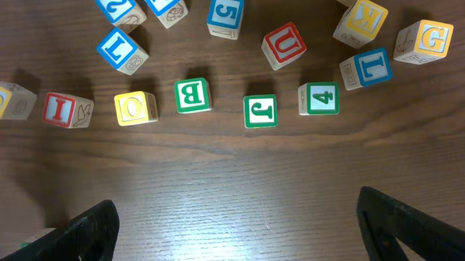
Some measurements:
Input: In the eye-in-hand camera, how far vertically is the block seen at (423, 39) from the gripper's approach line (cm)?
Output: up by 5.7 centimetres
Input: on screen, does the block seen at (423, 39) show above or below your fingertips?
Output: above
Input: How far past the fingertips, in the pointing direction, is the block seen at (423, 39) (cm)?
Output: 15.8 centimetres
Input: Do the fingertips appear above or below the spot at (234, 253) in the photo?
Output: above
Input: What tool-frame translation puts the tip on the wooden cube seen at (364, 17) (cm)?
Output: right by 12.2 centimetres, then up by 7.6 centimetres, then forward by 16.6 centimetres
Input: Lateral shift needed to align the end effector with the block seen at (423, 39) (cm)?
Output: right by 17.6 centimetres
